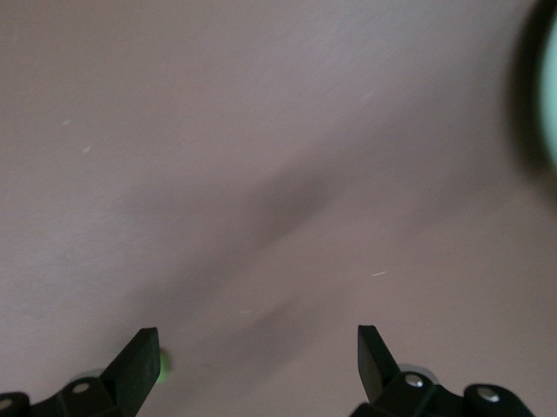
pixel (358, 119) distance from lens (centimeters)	22.2
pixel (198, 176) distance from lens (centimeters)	22.5
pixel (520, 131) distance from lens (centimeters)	22.6
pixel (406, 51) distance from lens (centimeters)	21.4
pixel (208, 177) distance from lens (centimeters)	22.5
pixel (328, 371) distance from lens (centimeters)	26.1
